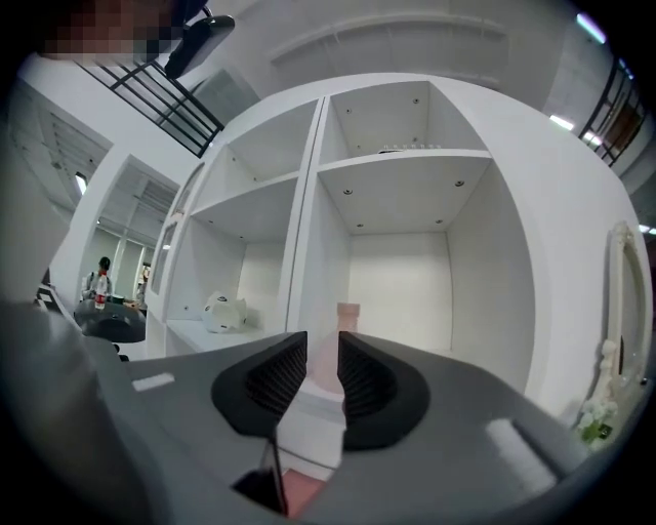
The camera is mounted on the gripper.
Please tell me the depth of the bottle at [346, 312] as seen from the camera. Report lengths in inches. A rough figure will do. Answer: About 8 in.
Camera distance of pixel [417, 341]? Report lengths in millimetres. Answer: About 307 mm.
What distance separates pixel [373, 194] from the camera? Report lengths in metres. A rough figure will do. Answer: About 0.26 m.
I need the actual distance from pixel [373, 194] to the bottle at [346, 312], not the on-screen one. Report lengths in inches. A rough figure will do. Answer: About 8 in.
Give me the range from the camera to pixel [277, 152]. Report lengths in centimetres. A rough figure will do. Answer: About 51 cm.
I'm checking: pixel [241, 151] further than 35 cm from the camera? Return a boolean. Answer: True
